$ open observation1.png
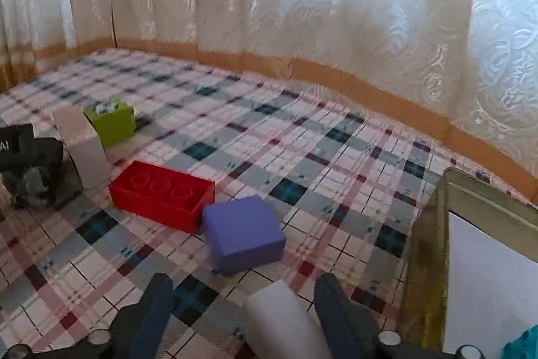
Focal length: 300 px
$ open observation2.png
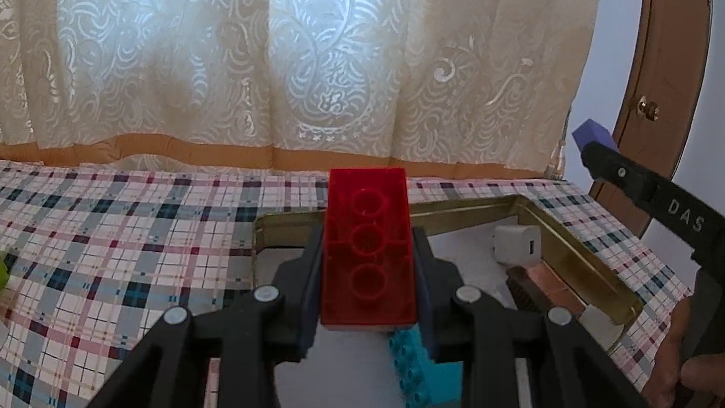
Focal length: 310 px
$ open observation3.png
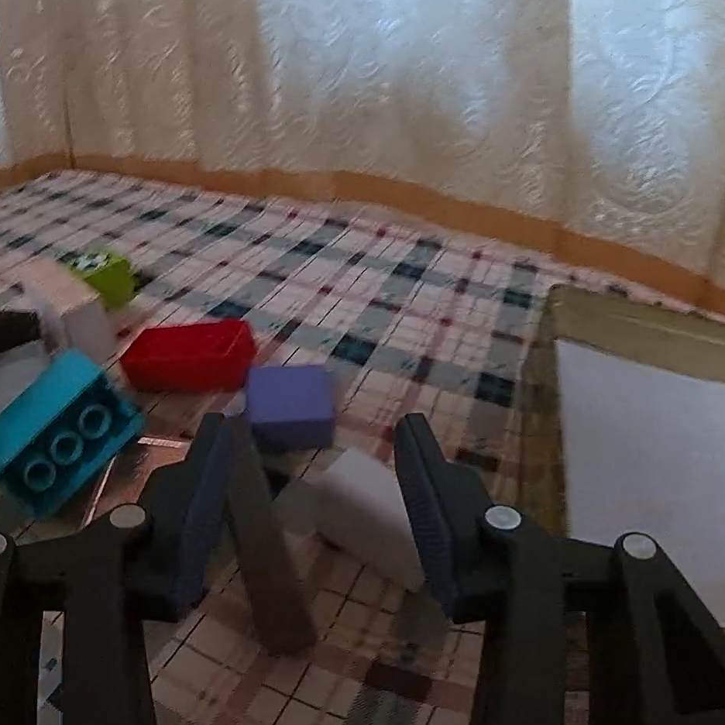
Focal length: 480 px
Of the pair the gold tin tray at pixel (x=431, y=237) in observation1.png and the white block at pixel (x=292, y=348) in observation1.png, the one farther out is the gold tin tray.
